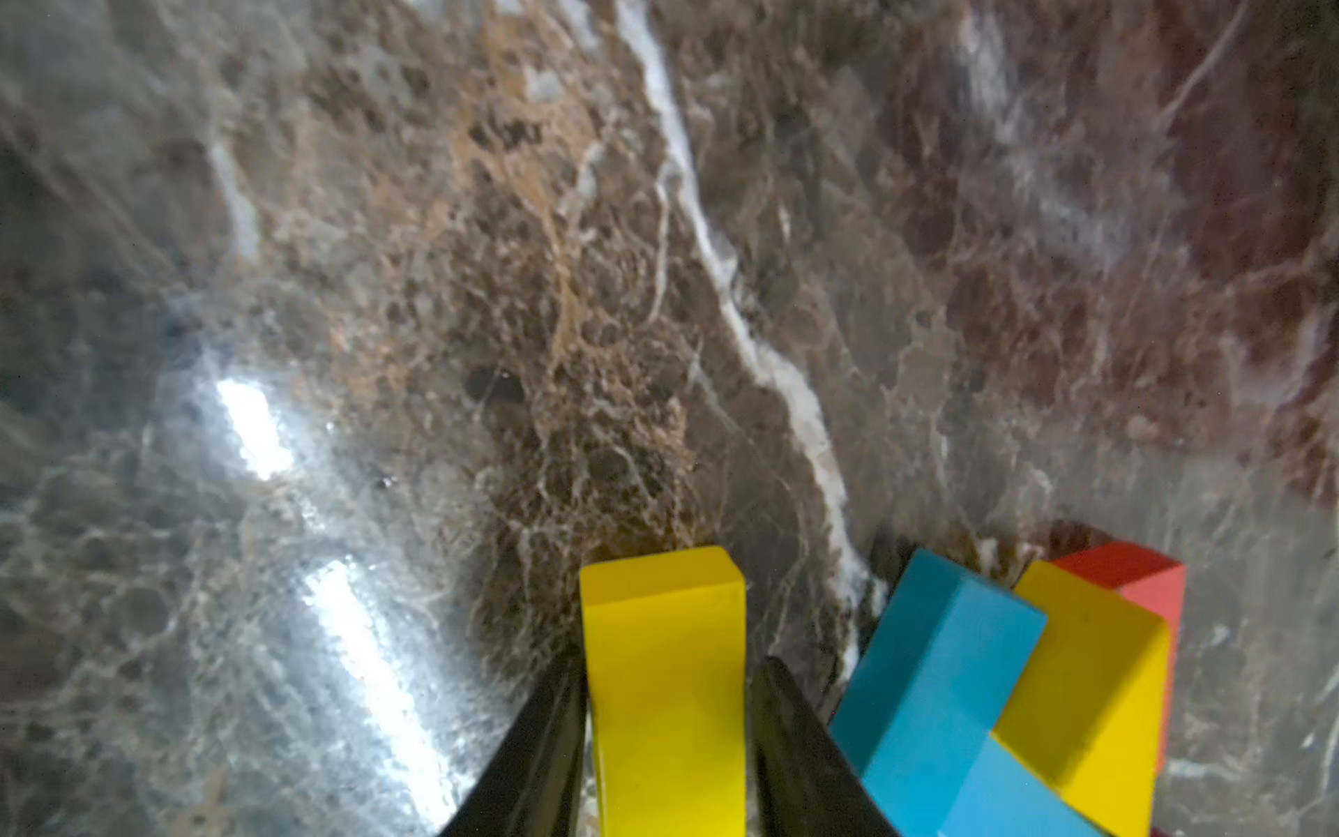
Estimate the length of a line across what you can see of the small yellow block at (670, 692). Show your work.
Real size ≈ 2.9 cm
Opposite edges: (588, 693), (744, 692)
Size in pixels = √((744 − 588)² + (693 − 692)²) = 156 px
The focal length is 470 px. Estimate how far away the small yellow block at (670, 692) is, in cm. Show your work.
Distance from the camera = focal length × real size / size in pixels = 470 × 2.9 / 156 = 8.7 cm
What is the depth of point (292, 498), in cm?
8.0
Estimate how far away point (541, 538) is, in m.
0.091
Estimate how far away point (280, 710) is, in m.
0.085
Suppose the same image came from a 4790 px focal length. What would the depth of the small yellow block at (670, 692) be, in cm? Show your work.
Distance from the camera = focal length × real size / size in pixels = 4790 × 2.9 / 156 = 89.0 cm
